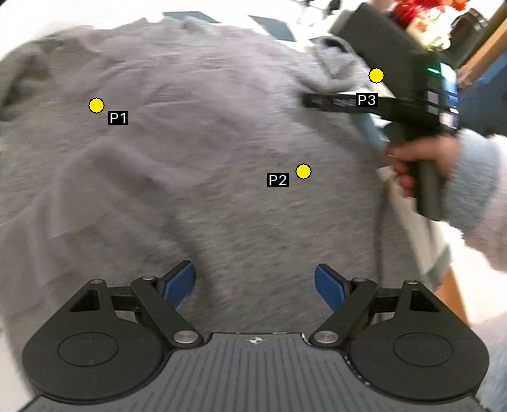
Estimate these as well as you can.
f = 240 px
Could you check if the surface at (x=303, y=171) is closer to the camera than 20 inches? Yes
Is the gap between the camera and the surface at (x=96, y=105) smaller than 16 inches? Yes
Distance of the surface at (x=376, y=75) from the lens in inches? 17.6
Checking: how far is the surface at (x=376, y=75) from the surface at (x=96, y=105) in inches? 22.1
